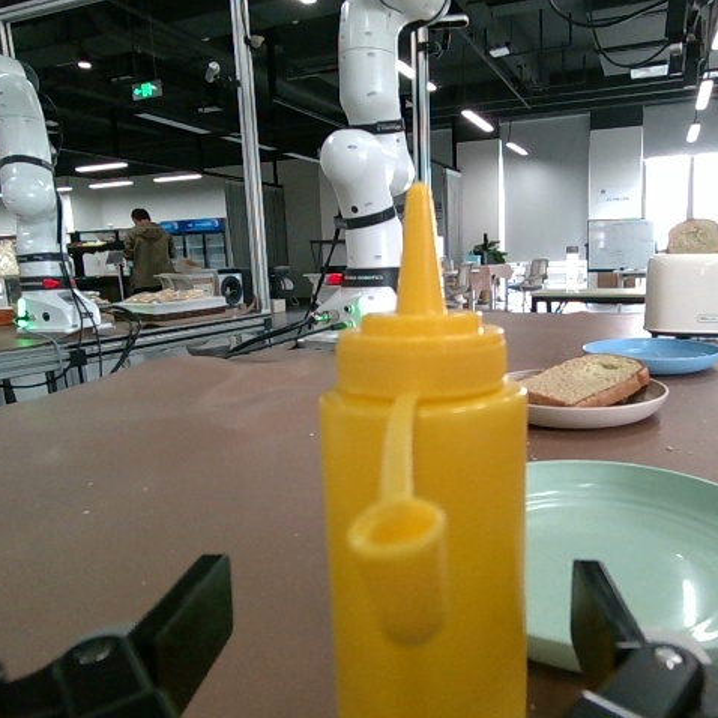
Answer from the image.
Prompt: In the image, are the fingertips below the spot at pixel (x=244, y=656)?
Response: no

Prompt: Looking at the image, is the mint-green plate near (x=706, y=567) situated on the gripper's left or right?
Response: right

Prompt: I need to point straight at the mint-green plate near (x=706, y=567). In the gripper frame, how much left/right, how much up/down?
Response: right by 14.6 cm and down by 6.2 cm

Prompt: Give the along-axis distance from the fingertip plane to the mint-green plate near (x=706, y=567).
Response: 12.5 cm

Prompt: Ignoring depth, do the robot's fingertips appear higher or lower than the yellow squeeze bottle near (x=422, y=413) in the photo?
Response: lower

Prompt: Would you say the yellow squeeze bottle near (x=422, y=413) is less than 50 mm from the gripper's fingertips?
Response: no

